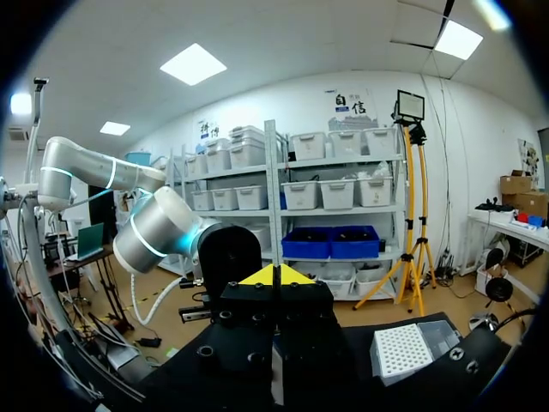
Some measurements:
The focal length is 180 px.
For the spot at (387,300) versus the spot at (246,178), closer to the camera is the spot at (387,300).
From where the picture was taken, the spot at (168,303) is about 1.49 m away.
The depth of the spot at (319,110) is 1.94 m.
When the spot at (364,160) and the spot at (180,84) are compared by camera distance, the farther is the spot at (180,84).
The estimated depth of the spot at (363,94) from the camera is 1.74 m.
